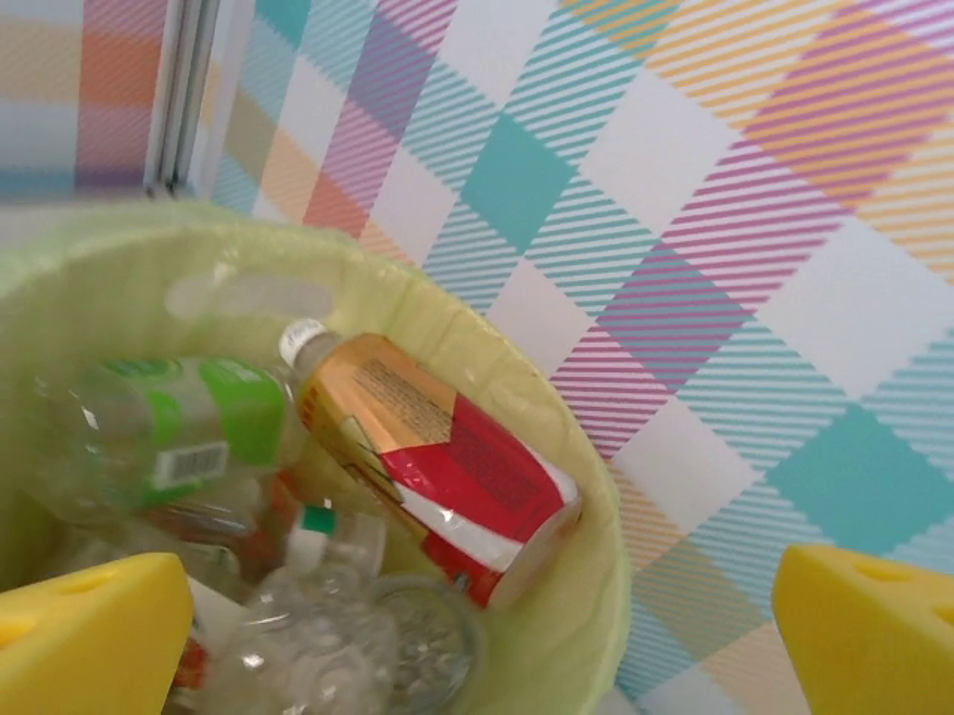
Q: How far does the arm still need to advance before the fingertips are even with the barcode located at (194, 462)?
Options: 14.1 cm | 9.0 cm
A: 14.1 cm
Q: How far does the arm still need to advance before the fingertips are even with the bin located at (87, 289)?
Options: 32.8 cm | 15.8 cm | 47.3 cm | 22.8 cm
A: 15.8 cm
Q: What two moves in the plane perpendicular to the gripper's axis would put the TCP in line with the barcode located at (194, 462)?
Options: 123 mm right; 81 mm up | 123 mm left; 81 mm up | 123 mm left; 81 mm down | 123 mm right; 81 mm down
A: 123 mm left; 81 mm down
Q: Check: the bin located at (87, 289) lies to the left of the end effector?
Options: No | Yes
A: Yes
